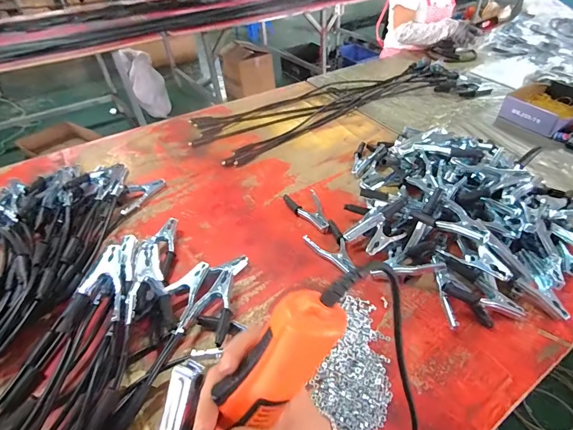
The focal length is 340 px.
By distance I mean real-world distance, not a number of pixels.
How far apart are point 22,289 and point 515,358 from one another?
0.86m

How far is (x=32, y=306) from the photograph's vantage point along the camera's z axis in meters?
0.63

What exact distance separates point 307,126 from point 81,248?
0.74 m

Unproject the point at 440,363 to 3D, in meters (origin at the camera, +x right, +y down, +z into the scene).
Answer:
(0.247, 0.238, 0.525)

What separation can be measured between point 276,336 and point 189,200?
735mm

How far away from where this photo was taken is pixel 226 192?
0.91 metres

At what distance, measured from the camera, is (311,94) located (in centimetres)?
132.6

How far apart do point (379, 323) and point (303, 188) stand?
42.0cm

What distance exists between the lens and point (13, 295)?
0.66 meters

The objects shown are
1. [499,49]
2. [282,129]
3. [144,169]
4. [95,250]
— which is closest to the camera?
[95,250]

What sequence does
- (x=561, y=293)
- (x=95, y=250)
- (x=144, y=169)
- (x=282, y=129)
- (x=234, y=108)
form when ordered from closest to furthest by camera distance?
(x=561, y=293) < (x=95, y=250) < (x=144, y=169) < (x=282, y=129) < (x=234, y=108)

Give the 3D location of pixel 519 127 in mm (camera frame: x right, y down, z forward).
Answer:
(765, -288, 1053)

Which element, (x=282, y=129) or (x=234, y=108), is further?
(x=234, y=108)

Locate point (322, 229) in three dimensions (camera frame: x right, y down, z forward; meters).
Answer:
(0.084, 0.033, 0.770)

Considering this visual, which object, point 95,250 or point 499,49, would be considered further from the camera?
point 499,49

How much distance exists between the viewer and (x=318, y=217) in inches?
30.61

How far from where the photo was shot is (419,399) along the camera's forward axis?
49.1 cm

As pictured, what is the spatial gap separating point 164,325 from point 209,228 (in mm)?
272

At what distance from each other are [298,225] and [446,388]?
17.20 inches

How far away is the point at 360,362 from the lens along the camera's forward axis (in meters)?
0.53

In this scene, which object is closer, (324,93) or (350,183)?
(350,183)

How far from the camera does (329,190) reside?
2.891 ft

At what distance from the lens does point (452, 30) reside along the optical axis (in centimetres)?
158.4
